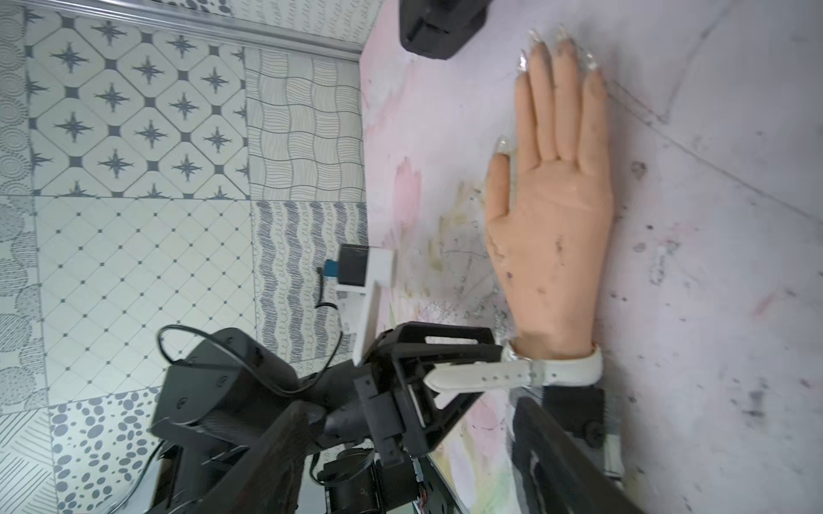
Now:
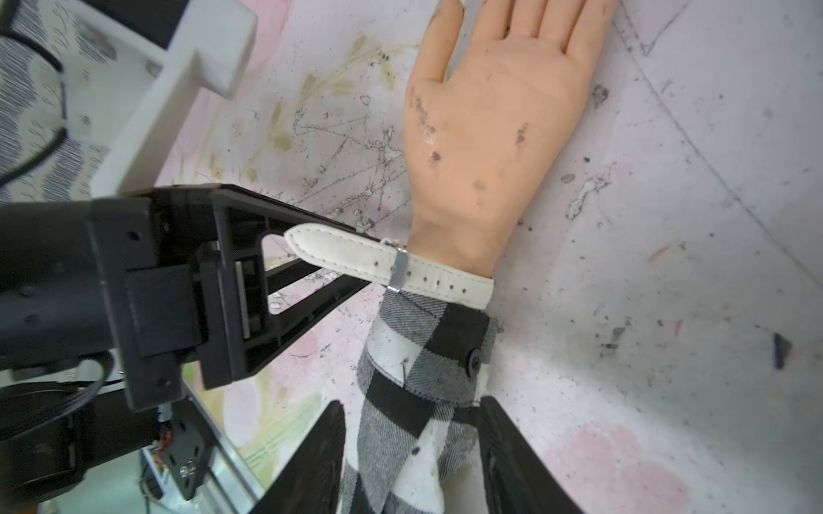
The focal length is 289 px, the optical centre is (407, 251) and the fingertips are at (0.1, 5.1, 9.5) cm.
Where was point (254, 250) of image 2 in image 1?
[416, 376]
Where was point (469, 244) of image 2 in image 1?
[549, 335]
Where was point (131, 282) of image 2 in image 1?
[371, 403]
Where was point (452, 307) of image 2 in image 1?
[550, 389]
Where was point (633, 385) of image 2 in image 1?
[805, 462]
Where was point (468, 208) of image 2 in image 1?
[539, 309]
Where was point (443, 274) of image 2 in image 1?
[532, 367]
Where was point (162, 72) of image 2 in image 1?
[365, 296]
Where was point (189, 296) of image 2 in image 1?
[393, 407]
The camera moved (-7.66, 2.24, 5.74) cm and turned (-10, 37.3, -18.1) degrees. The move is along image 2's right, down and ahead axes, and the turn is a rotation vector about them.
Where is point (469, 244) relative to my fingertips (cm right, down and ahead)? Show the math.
Same point in image 1: (549, 335)
Lens distortion: small
Without the rotation = (549, 335) rotated by (10, -37.3, 18.1) degrees = (329, 285)
Parallax in x = 329 − 469 = -140 px
Pixels from centre = 329 − 407 = -78 px
Depth = (focal length × move right − pixels from centre × move ahead) ÷ parallax = (289 × (-7.66) − (-78) × 5.74) ÷ (-140) = (-2213.74 − (-447.72)) ÷ (-140) = -1766.02 ÷ (-140) = 12.6 cm
Right of the camera = (x − centre x) × depth ÷ focal length = (469 − 407) × 12.6 ÷ 289 = 2.7 cm
Down from the camera = (y − centre y) × depth ÷ focal length = (244 − 251) × 12.6 ÷ 289 = -0.3 cm
From the fingertips = (right, down, depth) − fingertips = (2.7, -0.3, 12.6) − (0.1, 5.1, 9.5) = (2.6, -5.4, 3.1) cm
Is that point where the fingertips would close? no
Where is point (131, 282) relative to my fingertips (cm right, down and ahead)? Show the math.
Same point in image 1: (371, 403)
Lens distortion: small, but non-square pixels can throw off triangulation
Depth ≈ 8.7 cm
Right of the camera = (x − centre x) × depth ÷ focal length = (131 − 407) × 8.7 ÷ 289 = -8.3 cm
Down from the camera = (y − centre y) × depth ÷ focal length = (282 − 251) × 8.7 ÷ 289 = 0.9 cm
From the fingertips = (right, down, depth) − fingertips = (-8.3, 0.9, 8.7) − (0.1, 5.1, 9.5) = (-8.4, -4.2, -0.8) cm
Is that point where the fingertips would close? no
